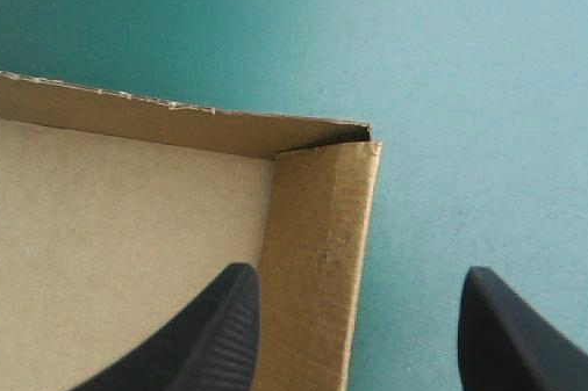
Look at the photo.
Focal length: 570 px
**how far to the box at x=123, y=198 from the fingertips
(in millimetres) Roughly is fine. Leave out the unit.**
244

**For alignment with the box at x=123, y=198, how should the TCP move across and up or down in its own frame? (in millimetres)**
left 132, down 66

